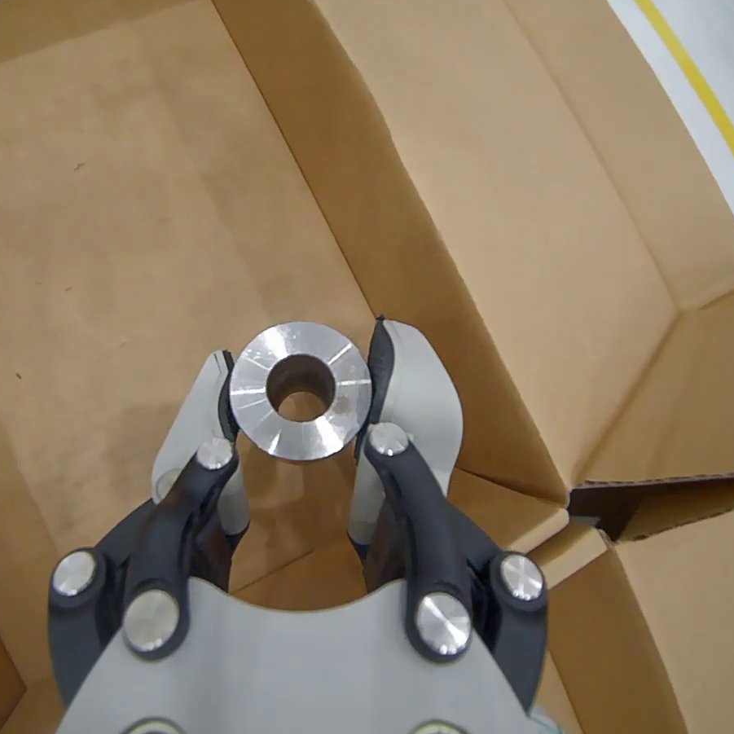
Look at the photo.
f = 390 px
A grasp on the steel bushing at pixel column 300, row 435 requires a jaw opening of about 4.0 cm.
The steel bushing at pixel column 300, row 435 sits 10.7 cm from the camera.
